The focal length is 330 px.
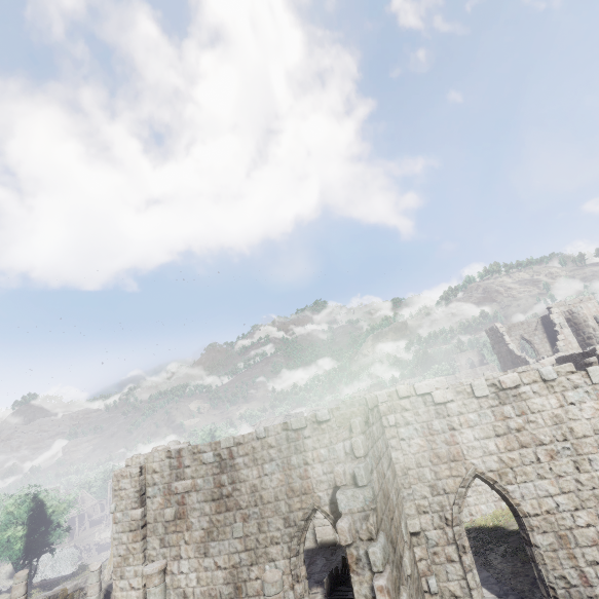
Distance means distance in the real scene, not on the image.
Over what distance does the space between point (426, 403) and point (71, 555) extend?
275 feet

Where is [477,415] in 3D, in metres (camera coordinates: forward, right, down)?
(10.12, 5.57, 3.65)

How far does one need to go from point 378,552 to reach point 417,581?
453 cm

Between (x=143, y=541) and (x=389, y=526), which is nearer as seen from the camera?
(x=389, y=526)

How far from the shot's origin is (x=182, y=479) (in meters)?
12.9

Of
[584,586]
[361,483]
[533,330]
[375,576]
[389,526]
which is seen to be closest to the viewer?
[375,576]

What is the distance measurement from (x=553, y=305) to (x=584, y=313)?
7452mm

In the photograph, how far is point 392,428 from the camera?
10.6 metres

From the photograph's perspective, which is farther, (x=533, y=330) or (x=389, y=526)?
(x=533, y=330)

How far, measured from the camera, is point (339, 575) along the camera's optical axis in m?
13.6

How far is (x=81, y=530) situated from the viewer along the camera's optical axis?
77159mm

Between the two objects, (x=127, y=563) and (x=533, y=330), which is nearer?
(x=127, y=563)

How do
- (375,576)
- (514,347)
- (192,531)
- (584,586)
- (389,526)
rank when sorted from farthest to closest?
(514,347) > (192,531) > (584,586) > (389,526) > (375,576)

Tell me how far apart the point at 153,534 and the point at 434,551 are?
392 inches

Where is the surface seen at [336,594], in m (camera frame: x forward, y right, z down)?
(12.90, 1.47, 11.51)

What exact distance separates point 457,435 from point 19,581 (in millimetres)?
19492

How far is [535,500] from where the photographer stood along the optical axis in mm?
9120

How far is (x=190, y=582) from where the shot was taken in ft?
38.4

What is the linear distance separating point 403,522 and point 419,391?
12.2 ft

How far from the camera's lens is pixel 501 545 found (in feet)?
45.0

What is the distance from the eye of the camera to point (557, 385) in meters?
9.65

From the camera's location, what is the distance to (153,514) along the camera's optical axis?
1282cm

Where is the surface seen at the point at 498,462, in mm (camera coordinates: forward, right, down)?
(9590, 5922, 4860)
